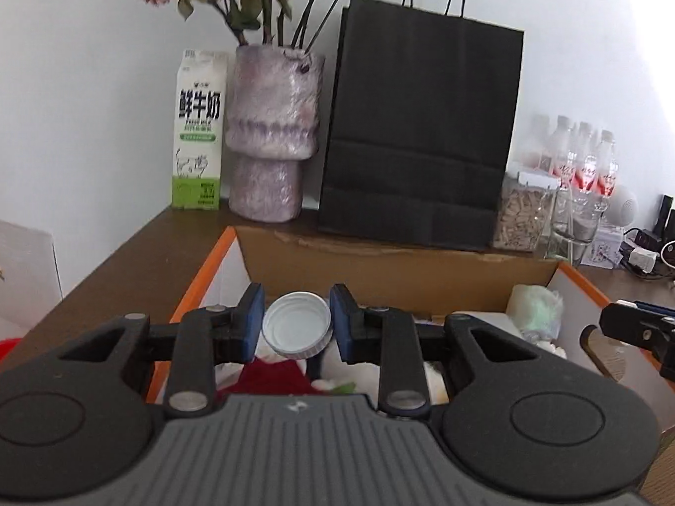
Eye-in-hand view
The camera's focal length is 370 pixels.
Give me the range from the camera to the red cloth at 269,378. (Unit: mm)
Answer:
around 158mm
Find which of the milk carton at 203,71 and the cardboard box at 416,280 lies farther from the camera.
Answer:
the milk carton
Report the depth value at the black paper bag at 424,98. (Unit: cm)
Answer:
around 46.8cm
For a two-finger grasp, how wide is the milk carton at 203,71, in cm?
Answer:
around 7.2cm
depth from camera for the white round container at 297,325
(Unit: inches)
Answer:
around 5.2in
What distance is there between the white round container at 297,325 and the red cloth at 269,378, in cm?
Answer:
around 4.8cm
